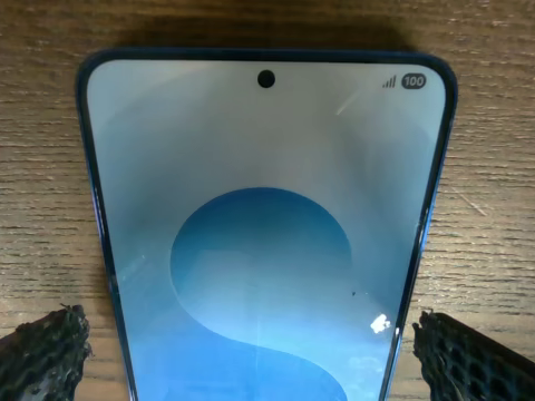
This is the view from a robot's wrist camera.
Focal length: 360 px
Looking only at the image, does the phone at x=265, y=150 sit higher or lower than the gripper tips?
Higher
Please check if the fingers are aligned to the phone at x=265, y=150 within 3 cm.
Nope
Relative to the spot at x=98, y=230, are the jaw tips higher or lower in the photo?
Lower
